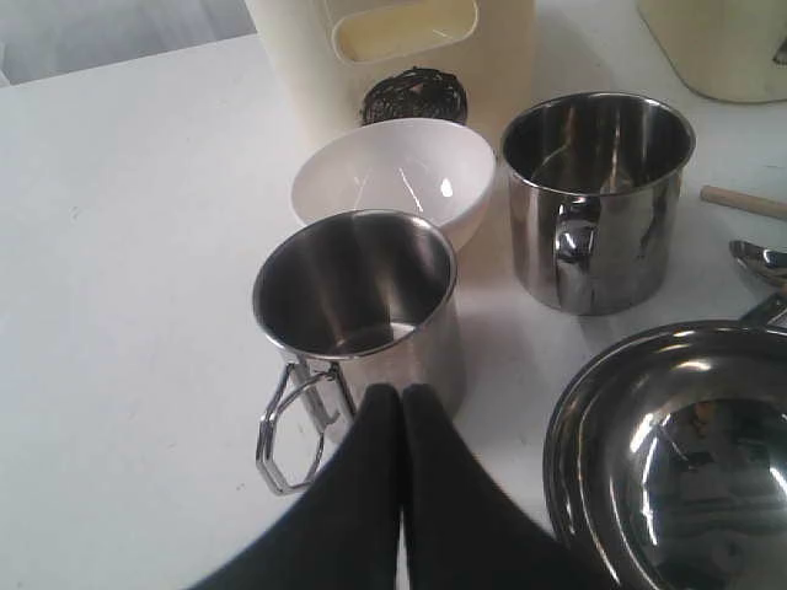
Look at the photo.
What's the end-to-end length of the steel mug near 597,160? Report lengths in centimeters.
~10.9 cm
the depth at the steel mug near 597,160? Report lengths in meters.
~0.319 m
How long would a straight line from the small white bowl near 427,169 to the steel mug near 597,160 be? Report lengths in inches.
~3.9 in
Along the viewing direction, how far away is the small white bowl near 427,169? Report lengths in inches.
~14.5 in
